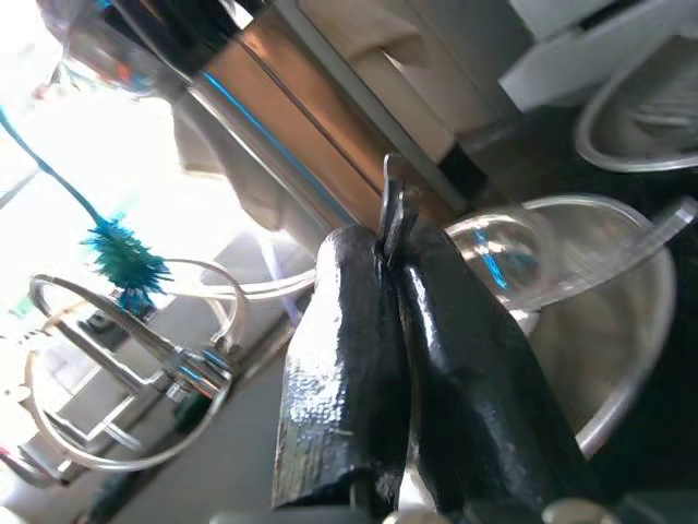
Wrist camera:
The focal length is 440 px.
Given the surface at (594, 441) and the surface at (629, 157), the farther one from the lens is the surface at (629, 157).
The distance from the camera to the surface at (486, 233) is 21.5 cm.
In this image, the depth of the surface at (68, 508) is roughly 56.2 cm.
Between the surface at (45, 95) and the surface at (45, 22), the one that comes first in depth is the surface at (45, 22).
